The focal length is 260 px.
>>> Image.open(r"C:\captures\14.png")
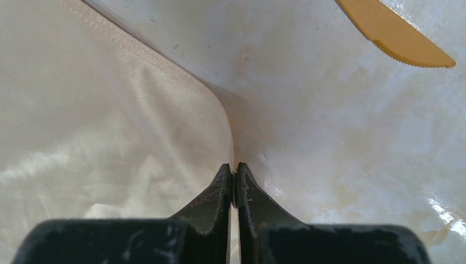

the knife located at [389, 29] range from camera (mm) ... 112
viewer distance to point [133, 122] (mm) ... 163
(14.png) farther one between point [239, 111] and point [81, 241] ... point [239, 111]
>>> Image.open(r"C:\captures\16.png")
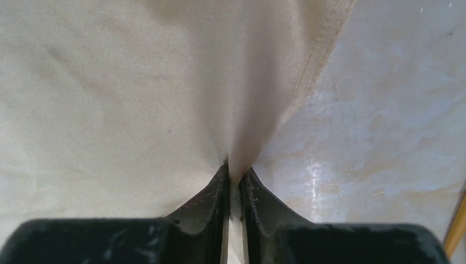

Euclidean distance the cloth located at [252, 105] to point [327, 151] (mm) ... 50
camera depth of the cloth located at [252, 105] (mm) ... 127
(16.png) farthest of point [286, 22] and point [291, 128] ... point [291, 128]
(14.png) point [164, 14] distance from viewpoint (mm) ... 130
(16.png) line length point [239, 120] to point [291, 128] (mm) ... 27
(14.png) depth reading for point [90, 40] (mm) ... 143
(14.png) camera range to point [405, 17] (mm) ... 109
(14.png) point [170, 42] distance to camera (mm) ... 135
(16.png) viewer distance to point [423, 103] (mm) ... 123
